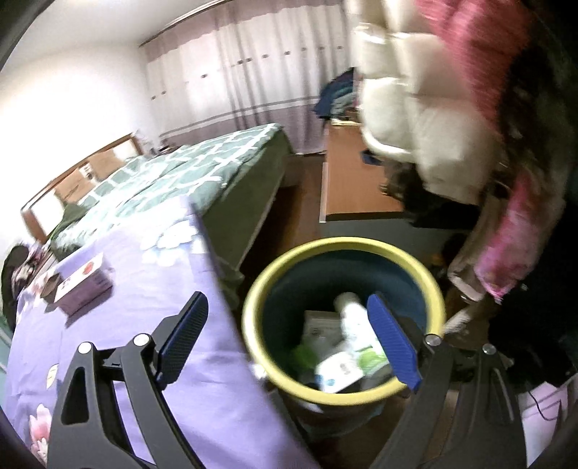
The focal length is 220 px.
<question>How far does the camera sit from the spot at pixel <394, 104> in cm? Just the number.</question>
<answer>24.3</answer>
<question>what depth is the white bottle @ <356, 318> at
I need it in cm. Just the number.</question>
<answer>30.9</answer>
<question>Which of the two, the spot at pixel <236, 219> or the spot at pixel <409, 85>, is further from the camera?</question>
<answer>spot at pixel <236, 219></answer>
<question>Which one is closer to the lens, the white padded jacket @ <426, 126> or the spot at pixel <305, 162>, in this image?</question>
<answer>white padded jacket @ <426, 126></answer>
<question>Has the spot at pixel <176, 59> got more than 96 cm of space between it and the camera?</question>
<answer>yes</answer>
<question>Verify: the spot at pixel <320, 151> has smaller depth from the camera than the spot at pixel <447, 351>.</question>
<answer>no</answer>
